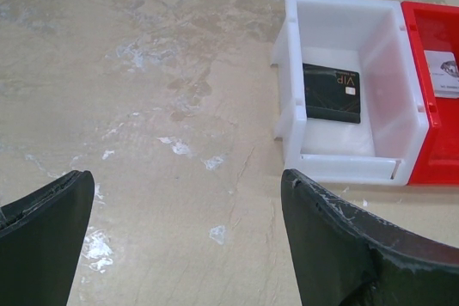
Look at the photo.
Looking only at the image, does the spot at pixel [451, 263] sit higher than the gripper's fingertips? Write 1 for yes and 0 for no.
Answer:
0
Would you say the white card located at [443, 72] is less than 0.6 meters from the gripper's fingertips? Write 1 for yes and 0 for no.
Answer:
1
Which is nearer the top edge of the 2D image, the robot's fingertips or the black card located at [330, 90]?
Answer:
the black card located at [330, 90]
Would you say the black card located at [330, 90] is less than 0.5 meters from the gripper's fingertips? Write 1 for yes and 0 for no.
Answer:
1
